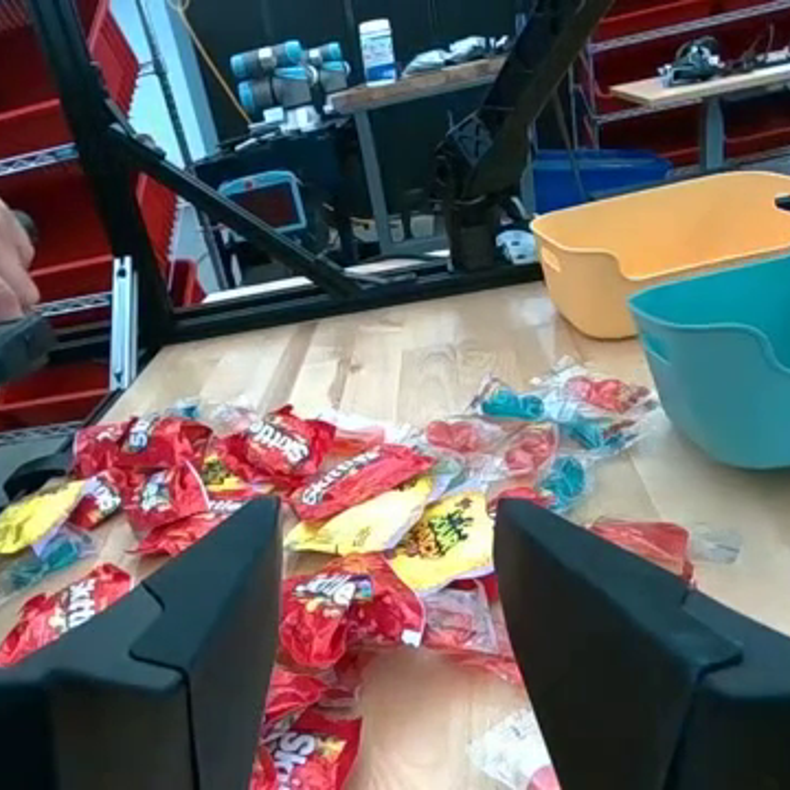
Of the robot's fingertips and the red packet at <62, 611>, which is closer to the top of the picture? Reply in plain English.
The robot's fingertips are closer to the top edge than the red packet at <62, 611>.
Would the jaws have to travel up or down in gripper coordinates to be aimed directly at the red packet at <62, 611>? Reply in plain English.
It's down.
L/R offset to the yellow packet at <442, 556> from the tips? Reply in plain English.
Should be 4.7 centimeters right.
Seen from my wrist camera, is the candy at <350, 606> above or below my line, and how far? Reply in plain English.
Looks like 12.6 centimeters down.
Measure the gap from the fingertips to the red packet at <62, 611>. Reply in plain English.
My estimate: 32.0 centimeters.
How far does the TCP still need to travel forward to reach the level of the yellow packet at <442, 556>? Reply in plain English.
Roughly 19.9 centimeters ahead of the tips.
